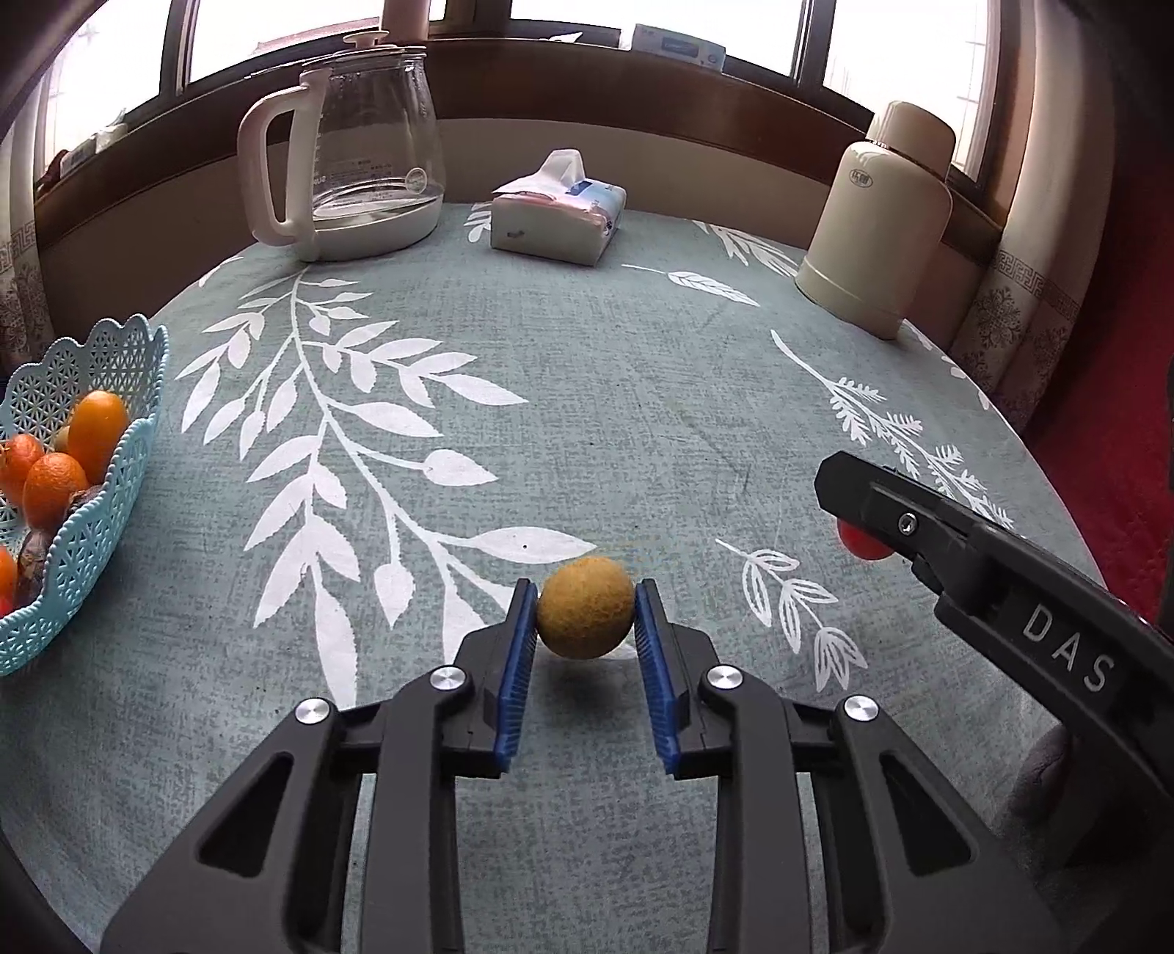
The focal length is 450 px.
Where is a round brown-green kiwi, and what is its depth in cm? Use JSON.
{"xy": [588, 597], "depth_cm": 10.9}
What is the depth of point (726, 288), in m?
0.337
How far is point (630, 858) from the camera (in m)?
0.088
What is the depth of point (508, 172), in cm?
46.8
